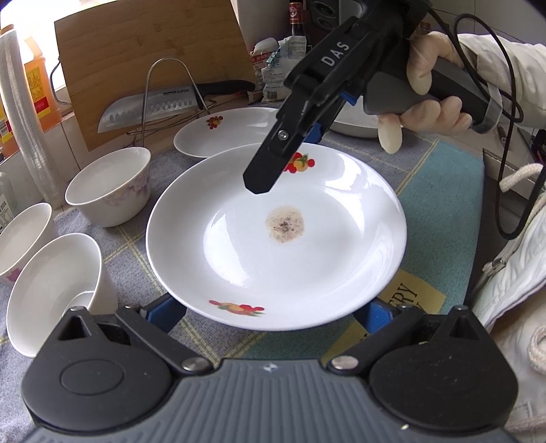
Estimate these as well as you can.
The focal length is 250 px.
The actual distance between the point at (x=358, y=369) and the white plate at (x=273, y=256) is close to 0.11 meters.
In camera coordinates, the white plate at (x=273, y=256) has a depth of 0.16 meters.
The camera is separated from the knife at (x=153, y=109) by 0.33 meters.
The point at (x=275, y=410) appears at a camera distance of 0.04 meters.
